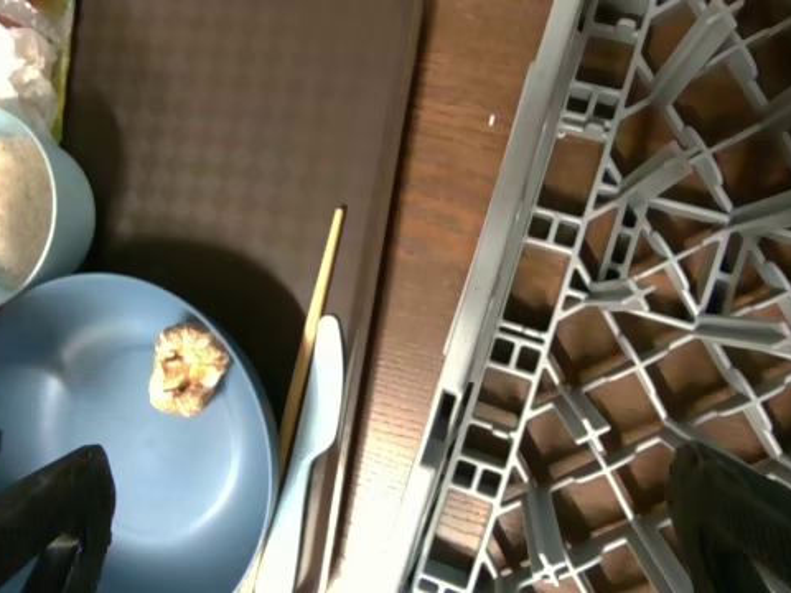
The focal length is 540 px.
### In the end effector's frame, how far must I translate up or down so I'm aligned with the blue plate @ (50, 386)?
Down: 11.7 cm

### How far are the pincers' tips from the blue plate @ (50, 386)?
Approx. 31.6 cm

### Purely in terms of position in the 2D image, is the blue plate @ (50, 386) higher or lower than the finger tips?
Higher

